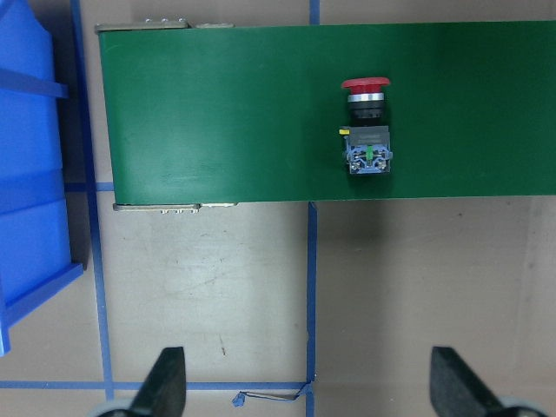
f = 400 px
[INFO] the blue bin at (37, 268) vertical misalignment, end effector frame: Down: 0.023 meters.
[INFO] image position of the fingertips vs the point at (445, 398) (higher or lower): Higher.
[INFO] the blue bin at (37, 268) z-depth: 0.382 meters.
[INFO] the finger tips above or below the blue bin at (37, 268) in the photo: Below.
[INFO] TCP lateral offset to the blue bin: Left: 0.245 meters.
